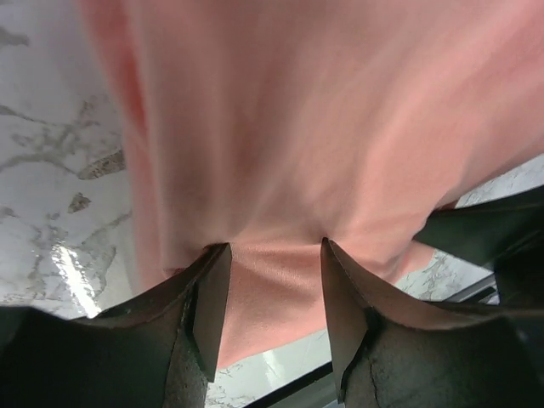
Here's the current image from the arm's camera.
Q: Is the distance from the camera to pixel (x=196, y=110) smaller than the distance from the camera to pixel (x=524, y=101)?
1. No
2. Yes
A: 2
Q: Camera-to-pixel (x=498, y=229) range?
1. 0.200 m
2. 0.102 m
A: 1
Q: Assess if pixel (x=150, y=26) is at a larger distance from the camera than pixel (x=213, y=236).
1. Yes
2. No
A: 2
